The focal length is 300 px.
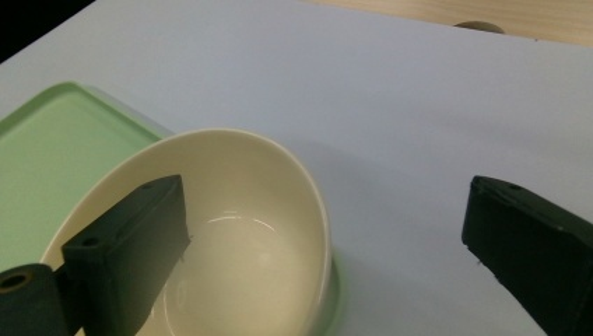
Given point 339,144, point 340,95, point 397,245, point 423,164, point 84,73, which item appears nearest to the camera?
point 397,245

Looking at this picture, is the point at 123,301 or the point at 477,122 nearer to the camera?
the point at 123,301

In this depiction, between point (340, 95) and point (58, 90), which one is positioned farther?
point (58, 90)

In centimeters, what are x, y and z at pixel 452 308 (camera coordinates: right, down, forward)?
(7.3, 6.5, 13.9)

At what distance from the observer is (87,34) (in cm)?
41.4

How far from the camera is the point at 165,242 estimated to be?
0.257 ft

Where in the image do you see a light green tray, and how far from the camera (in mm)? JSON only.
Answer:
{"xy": [56, 140], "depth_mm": 281}

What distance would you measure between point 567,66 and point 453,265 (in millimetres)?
164

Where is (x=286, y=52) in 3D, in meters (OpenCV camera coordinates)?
(-0.009, -0.108, 0.282)

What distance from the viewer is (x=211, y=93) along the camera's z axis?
271mm

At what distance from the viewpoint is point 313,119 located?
0.738 ft

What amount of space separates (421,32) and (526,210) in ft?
0.747

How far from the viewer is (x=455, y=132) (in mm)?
192

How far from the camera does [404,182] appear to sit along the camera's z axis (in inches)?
7.08

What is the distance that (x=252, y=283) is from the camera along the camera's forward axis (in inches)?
6.44

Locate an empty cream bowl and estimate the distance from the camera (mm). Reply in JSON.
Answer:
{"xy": [238, 231], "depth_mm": 179}

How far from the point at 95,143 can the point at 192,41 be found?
15.0 centimetres

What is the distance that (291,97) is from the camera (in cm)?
24.4

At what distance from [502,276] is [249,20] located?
0.331m
